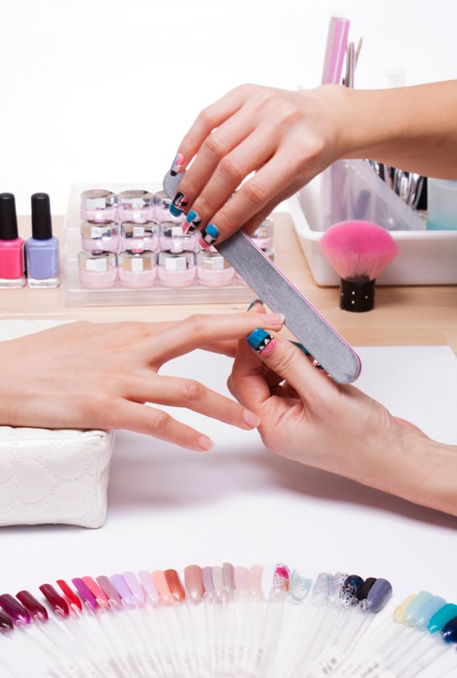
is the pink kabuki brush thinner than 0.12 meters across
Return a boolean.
True
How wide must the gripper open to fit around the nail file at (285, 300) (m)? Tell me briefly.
0.02 meters wide.
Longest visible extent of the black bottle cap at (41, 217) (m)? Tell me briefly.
Looks like 0.04 meters.
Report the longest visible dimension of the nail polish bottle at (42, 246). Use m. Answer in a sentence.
My estimate is 0.08 meters.
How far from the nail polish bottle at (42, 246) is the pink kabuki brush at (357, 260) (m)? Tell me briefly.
About 0.27 meters.
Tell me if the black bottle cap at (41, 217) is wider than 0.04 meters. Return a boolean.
False
